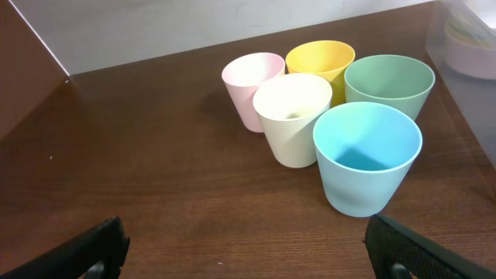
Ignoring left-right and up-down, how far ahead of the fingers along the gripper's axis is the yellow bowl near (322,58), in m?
Roughly 0.263 m
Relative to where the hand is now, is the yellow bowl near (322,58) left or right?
Right
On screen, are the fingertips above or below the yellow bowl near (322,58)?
Below
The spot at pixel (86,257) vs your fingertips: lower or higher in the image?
Lower
